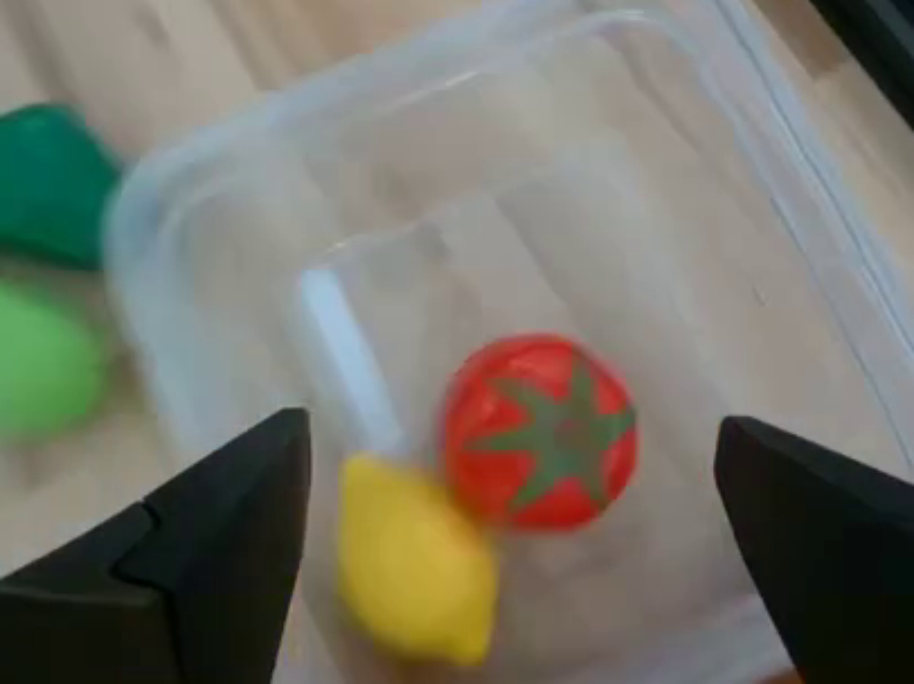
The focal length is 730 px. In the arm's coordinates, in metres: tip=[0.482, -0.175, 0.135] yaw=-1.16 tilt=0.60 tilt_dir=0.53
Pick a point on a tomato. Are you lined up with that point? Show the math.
Tomato: at (539, 415)
Where the gripper would land, going straight down: (507, 466)
Error right in the image ≈ 0.009 m
Error up in the image ≈ 0.013 m
Image right, in the arm's axes = (cos(yaw), sin(yaw)) = (cos(-1.16), sin(-1.16)) = (0.399, -0.917)
Image up, in the arm's axes = (-sin(yaw), cos(yaw)) = (0.917, 0.399)
Move = error right × image right + error up × image up = 0.009 × (0.399, -0.917) + 0.013 × (0.917, 0.399) = (0.016, -0.003) m
Target = tip + move = (0.482, -0.175) + (0.016, -0.003) = (0.498, -0.178) m
Length of the move = √(0.016² + (-0.003)²) = 0.016 m
Lined up (within 0.02 m)? 0.016 < 0.02, so yes
